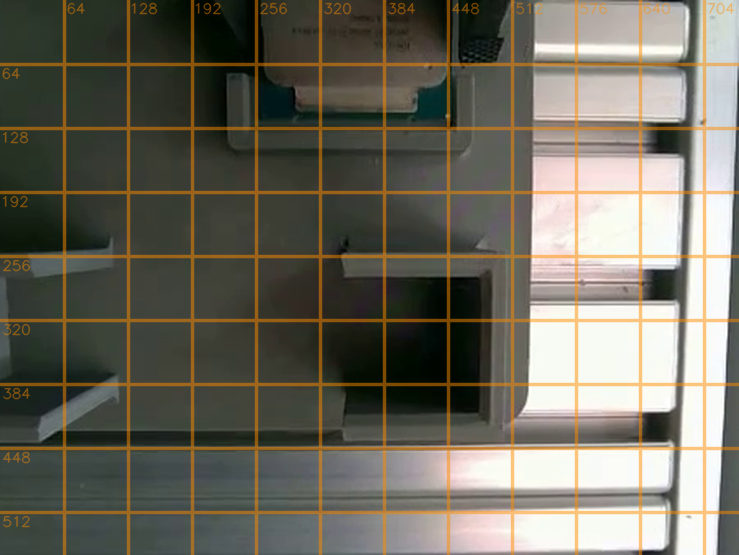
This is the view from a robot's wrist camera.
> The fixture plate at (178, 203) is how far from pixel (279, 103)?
38 mm
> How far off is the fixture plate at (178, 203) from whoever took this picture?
168 mm
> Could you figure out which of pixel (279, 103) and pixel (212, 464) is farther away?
Pixel (212, 464)
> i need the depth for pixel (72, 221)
168 mm
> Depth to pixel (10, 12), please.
166 mm
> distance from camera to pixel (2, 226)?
169 mm
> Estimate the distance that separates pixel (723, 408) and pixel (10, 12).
216 mm
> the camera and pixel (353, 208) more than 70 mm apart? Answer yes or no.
Yes
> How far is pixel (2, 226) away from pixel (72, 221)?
18 mm
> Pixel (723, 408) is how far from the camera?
177 mm
